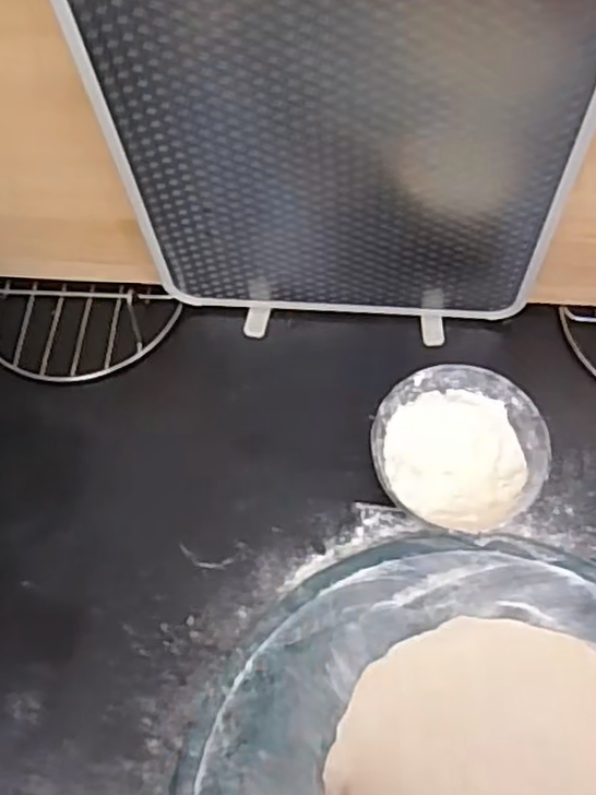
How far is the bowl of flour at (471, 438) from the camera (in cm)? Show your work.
Edges: (370, 447), (551, 447)
Physical size ≈ 13.0 cm
Apparent size = 551 - 370 = 181 px
Focal length ≈ 770 px
Depth = focal length · physical size / apparent size = 770 · 13.0 / 181 = 55.3 cm
